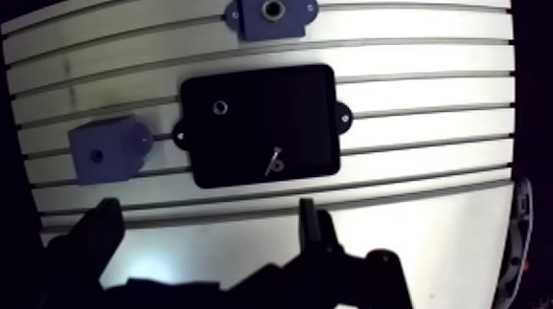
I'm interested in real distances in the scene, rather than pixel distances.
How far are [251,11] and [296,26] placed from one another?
0.059m

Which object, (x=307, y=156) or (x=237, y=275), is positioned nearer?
(x=307, y=156)

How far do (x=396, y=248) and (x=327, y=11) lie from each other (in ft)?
1.201

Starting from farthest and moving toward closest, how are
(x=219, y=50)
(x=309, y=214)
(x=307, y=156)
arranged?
(x=307, y=156)
(x=219, y=50)
(x=309, y=214)

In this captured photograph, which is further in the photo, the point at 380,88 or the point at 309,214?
the point at 380,88

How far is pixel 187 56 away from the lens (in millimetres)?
472

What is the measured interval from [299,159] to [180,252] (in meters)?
0.227

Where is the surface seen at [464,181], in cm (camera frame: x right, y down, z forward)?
(29.6, 4.1, 52.4)

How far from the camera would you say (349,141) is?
1.650 feet

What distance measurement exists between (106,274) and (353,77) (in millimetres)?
491

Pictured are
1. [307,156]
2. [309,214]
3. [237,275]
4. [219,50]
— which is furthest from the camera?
[237,275]

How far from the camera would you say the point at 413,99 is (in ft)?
1.605

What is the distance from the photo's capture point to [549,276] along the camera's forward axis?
1.722 meters

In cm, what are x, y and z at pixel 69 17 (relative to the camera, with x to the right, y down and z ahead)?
(-30.1, -20.2, 44.7)

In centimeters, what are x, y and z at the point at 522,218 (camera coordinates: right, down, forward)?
(42.3, 10.7, 52.1)

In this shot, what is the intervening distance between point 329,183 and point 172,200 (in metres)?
0.228

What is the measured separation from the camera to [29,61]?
0.463m

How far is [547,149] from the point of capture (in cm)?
151.4

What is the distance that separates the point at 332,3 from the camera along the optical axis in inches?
17.83

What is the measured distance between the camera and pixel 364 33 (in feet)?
1.525

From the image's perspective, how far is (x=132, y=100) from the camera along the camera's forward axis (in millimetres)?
481

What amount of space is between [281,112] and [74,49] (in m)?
0.318

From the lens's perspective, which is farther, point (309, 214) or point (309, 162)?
point (309, 162)
